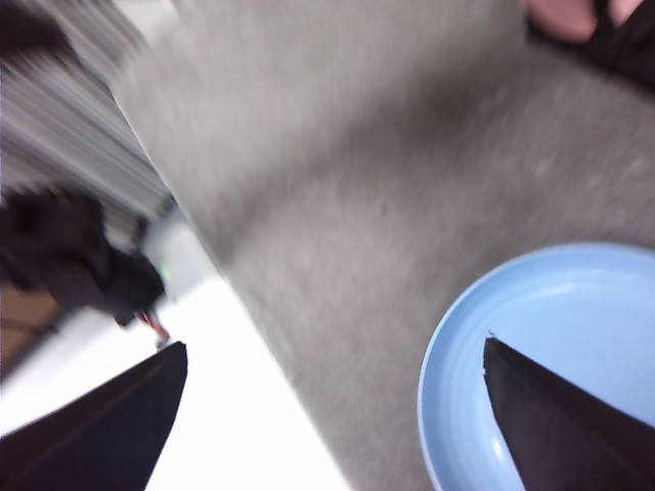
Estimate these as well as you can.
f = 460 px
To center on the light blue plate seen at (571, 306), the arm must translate right.
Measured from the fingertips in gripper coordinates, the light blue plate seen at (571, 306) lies 14.9 cm to the right, 7.1 cm down and 15.5 cm forward.
